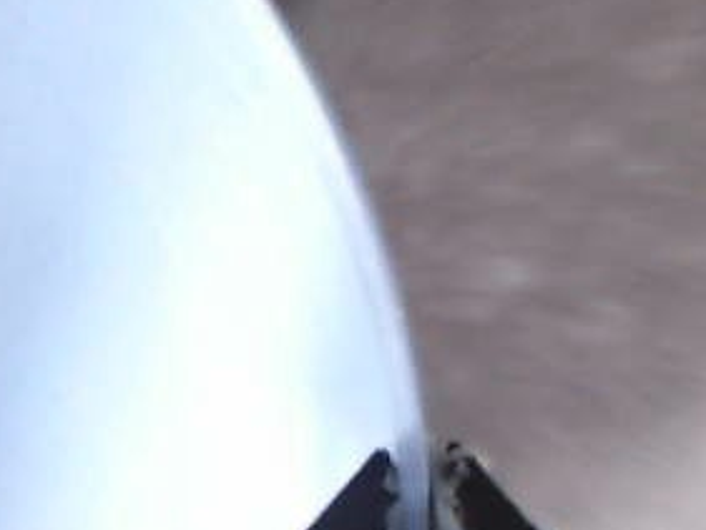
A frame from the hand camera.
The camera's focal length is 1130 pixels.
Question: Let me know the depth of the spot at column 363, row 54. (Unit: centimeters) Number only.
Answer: 24.6

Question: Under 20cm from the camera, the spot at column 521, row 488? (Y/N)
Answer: N.

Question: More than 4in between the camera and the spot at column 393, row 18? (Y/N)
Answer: Y.

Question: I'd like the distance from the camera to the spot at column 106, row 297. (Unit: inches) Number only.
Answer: 7.0

